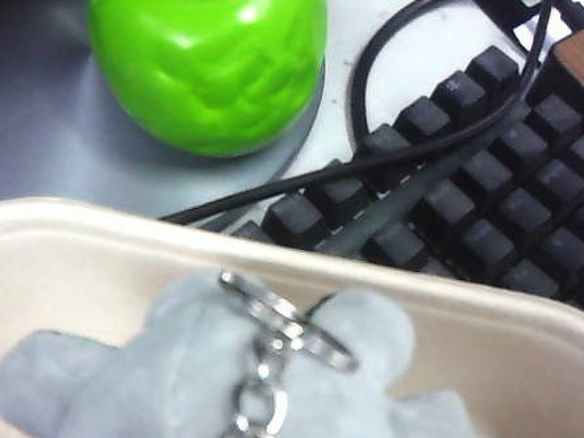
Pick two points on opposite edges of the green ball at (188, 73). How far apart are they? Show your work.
Real span ≈ 7.1 cm
Opposite edges: (104, 73), (318, 73)
Apparent span = 318 − 104 = 214 px
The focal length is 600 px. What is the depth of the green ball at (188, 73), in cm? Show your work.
Depth = focal length × real span / apparent span = 600 × 7.1 / 214 = 19.9 cm
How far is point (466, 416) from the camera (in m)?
0.113
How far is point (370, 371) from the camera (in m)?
0.104
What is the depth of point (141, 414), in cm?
8.9
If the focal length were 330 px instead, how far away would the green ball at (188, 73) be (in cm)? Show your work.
Depth = focal length × real span / apparent span = 330 × 7.1 / 214 = 10.9 cm
